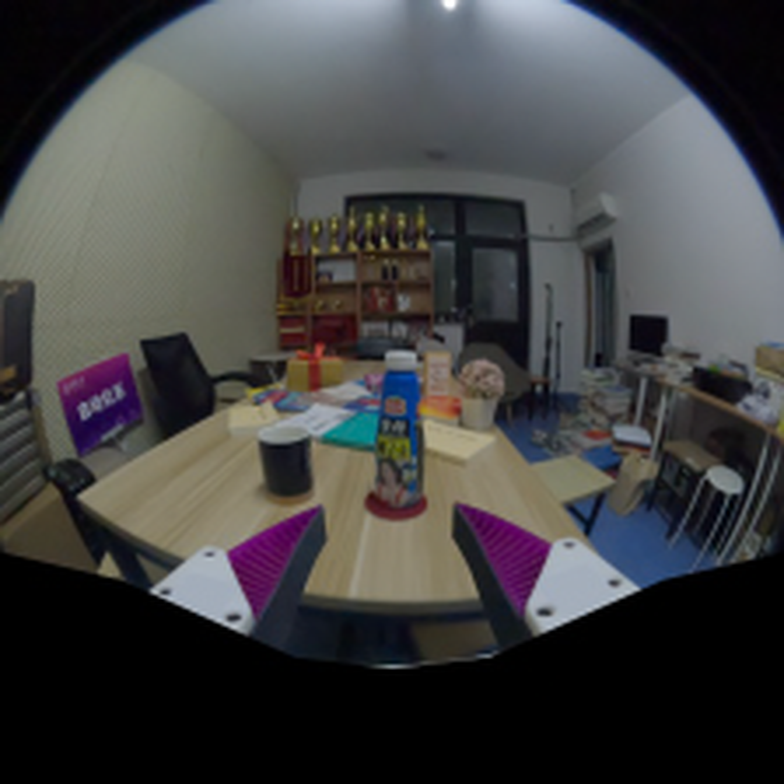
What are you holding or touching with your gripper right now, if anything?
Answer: Nothing, the gripper is empty.
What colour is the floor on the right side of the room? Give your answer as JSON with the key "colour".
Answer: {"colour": "blue"}
Guess the length of the item at (400, 435). In cm, please.
Answer: The actual length of the item at (400, 435) is close to 21.7 centimetres.
Quick check: width of the item at (400, 435), in cm?
Answer: The estimated width of the item at (400, 435) is 5.4 centimetres.
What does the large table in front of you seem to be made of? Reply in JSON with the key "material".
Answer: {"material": "wood"}
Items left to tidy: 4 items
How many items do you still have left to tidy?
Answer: I have 4 items left to tidy.
